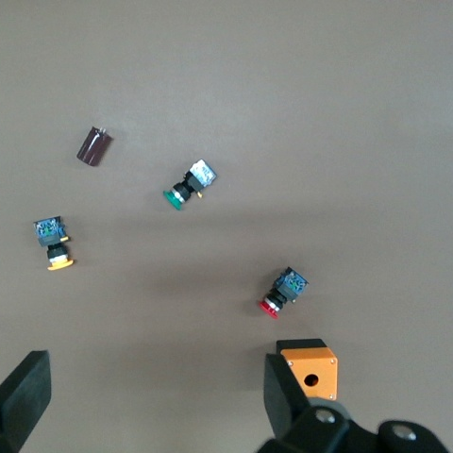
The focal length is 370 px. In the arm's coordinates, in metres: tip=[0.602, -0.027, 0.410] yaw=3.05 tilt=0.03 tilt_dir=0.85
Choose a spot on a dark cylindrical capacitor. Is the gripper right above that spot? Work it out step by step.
Dark cylindrical capacitor: at (97, 142)
Where the gripper would land: (180, 228)
Gap right in the image ≈ -0.117 m
Gap up in the image ≈ 0.131 m
Image right, in the arm's axes = (cos(yaw), sin(yaw)) = (cos(3.05), sin(3.05)) = (-0.996, 0.091)
Image up, in the arm's axes = (-sin(yaw), cos(yaw)) = (-0.091, -0.996)
Move = gap right × image right + gap up × image up = -0.117 × (-0.996, 0.091) + 0.131 × (-0.091, -0.996) = (0.105, -0.141) m
Target = tip + move = (0.602, -0.027) + (0.105, -0.141) = (0.707, -0.168) m
Distance to move = √(0.105² + (-0.141)²) = 0.176 m
Lined up (within 0.02 m)? 0.176 ≥ 0.02, so no
